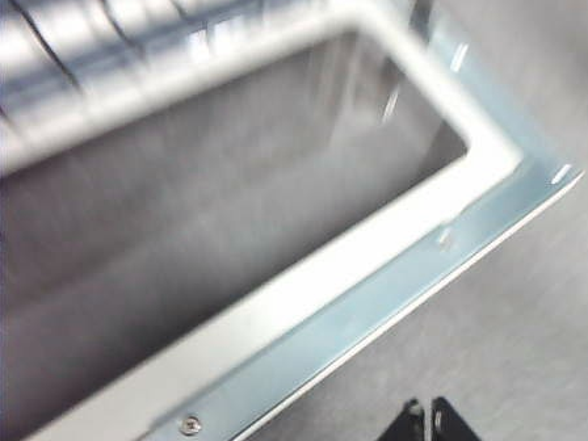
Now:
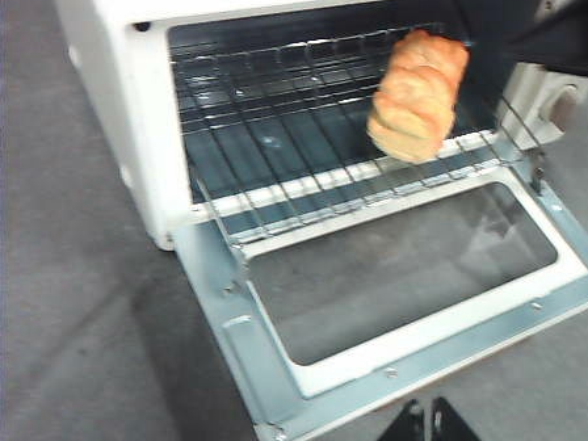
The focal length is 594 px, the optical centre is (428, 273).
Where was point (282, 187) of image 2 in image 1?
out of view
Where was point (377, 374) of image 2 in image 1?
[162, 431]
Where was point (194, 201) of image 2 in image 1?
out of view
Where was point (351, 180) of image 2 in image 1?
[70, 46]
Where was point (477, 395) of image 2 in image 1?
[364, 394]
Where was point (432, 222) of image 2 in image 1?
[255, 108]
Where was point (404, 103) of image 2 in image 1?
out of view
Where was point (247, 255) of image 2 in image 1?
out of view
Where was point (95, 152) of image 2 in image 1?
out of view
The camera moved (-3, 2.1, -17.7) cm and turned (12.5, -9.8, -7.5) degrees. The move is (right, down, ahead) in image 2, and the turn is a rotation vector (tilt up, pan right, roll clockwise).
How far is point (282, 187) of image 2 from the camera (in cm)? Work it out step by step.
Match in image 1: out of view, so can't triangulate
Depth ≈ 41.2 cm
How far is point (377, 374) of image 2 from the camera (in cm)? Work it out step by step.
Match in image 1: (162, 431)
Lens distortion: small
Without the rotation = (162, 431) rotated by (-12.5, 9.8, 7.5) degrees = (234, 533)
Parallax in y = 533 − 374 = 159 px
Pixels from centre = 533 − 273 = 260 px
Depth = (focal length × move down − pixels from centre × move ahead) ÷ parallax = (594 × 2.1 − 260 × (-17.7)) ÷ 159 = (1247.4 − (-4602)) ÷ 159 = 5849.4 ÷ 159 = 36.8 cm
